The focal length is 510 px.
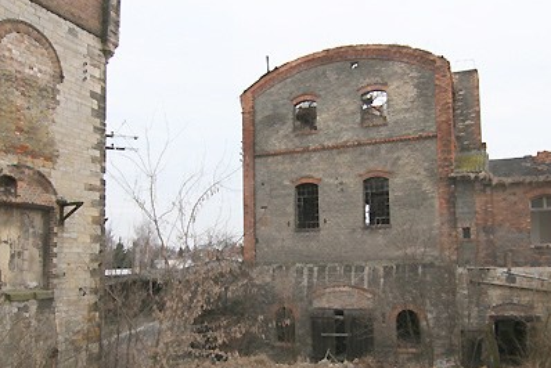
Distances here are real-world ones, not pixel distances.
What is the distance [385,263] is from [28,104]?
1092cm

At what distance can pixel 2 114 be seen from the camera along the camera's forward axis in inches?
358

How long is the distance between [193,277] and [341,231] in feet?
24.7

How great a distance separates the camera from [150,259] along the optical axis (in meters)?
12.4

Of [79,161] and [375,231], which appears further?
[375,231]

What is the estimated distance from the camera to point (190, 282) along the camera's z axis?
10704 mm

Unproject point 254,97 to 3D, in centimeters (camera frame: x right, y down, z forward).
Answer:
(-77, -315, 1936)

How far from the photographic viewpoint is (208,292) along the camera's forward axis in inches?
439

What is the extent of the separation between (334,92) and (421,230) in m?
5.72

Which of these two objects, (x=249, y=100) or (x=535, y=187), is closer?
(x=535, y=187)

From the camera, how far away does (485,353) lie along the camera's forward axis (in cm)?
1410

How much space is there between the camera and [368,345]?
15655 mm

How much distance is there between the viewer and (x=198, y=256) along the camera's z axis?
11.6 meters

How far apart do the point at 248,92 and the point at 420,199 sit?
7.55 meters

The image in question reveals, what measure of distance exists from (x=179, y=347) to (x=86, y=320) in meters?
1.93

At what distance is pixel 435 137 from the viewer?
16.3 metres

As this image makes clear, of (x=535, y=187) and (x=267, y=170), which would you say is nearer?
(x=535, y=187)

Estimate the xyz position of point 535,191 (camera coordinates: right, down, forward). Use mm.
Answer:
(7863, 242, 15218)

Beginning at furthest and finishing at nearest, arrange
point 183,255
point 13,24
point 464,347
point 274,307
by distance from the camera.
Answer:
1. point 274,307
2. point 464,347
3. point 183,255
4. point 13,24

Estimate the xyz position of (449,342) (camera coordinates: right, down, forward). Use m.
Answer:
(5.15, 4.70, 14.62)

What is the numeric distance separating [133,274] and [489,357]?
1131 centimetres

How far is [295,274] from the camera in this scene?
668 inches

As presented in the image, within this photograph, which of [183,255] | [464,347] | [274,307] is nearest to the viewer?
[183,255]
